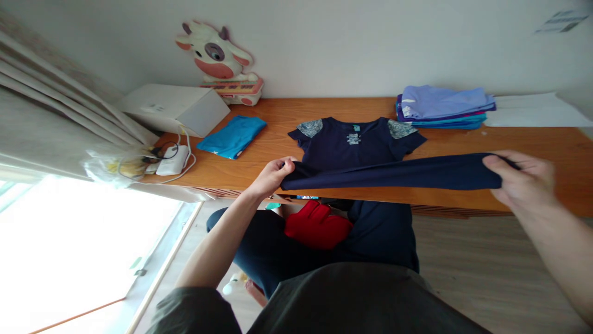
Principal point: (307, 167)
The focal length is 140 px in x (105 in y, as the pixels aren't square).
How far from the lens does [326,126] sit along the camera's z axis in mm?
550

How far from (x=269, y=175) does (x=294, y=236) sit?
44.0 centimetres

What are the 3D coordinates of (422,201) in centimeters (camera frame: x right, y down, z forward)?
(31.4, 12.2, 39.4)

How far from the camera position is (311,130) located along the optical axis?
54.2 centimetres

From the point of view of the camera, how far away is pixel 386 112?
585 mm

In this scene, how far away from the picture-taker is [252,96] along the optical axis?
0.609 metres

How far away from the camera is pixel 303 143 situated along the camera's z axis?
0.516 m

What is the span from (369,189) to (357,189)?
30 millimetres

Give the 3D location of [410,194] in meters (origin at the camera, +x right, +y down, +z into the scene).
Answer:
(0.278, 0.097, 0.388)

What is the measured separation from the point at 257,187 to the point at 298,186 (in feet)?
0.262

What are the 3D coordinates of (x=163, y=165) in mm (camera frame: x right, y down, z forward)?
(-489, -9, 488)

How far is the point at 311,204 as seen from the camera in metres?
0.687

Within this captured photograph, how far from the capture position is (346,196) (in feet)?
1.328

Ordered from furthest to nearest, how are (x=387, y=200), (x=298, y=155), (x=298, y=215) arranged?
(x=298, y=215), (x=298, y=155), (x=387, y=200)

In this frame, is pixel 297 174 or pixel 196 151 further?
pixel 196 151

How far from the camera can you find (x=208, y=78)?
609mm

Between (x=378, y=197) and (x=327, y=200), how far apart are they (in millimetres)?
316

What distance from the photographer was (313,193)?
1.386 feet

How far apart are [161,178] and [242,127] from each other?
1.278 ft

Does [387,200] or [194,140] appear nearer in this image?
[387,200]

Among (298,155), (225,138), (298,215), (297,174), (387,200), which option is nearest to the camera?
(297,174)

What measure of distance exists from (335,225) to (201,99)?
812 mm

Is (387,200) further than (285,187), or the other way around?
(387,200)
